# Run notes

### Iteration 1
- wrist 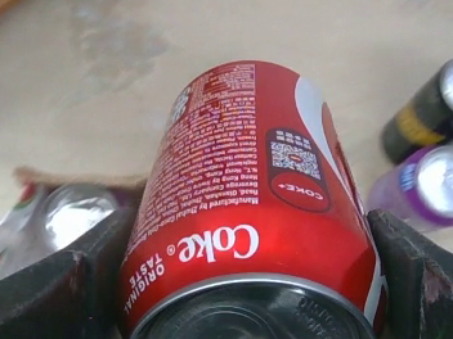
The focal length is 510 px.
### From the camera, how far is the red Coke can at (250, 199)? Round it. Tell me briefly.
It's about 11 cm away.


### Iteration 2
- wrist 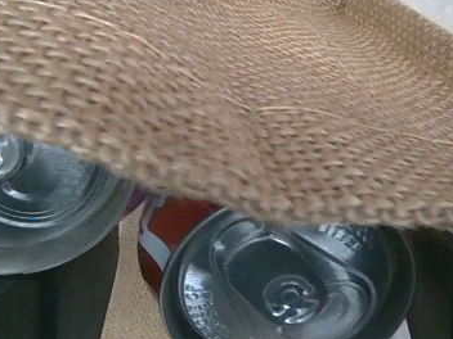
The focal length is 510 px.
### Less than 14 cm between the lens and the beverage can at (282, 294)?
yes

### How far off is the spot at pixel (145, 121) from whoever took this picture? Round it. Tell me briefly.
7 cm or so.

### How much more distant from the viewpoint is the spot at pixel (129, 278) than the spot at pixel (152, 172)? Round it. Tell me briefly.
Just about 18 cm.

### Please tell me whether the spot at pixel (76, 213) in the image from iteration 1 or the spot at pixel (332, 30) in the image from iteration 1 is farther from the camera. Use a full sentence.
My answer is the spot at pixel (332, 30) in the image from iteration 1.

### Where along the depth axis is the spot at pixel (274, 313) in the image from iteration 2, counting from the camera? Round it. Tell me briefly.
It's roughly 11 cm from the lens.

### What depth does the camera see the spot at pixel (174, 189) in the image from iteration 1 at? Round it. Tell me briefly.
Its depth is about 12 cm.

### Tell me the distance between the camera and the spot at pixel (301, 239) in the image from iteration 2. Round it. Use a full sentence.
The spot at pixel (301, 239) in the image from iteration 2 sits about 10 cm away.

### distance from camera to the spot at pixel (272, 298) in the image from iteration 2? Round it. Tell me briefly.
Maybe 11 cm.

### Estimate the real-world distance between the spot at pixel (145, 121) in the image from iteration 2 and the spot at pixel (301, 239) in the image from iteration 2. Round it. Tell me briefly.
5 cm

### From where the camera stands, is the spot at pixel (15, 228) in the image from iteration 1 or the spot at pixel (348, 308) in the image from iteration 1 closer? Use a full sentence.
The spot at pixel (348, 308) in the image from iteration 1 is nearer the lens.

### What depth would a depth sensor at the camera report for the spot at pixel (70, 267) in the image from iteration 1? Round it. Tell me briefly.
10 cm or so.

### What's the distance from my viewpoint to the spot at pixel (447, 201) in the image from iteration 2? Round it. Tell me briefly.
It's roughly 7 cm from the lens.

